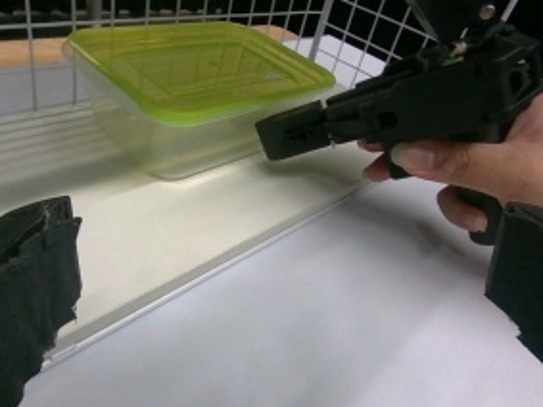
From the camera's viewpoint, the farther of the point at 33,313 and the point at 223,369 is the point at 223,369.
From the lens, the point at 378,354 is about 8.0 inches away.
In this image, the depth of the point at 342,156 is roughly 12.2 inches.
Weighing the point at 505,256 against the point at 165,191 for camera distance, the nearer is the point at 505,256.
